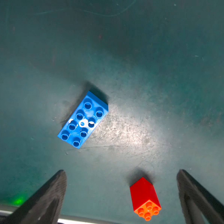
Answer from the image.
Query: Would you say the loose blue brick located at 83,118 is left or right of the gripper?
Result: Left.
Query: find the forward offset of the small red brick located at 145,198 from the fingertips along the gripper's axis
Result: Approximately 4.9 centimetres.
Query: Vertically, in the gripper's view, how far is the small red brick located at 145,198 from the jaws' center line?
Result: 10.8 centimetres down.
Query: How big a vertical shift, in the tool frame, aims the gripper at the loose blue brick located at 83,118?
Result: 1.3 centimetres up.
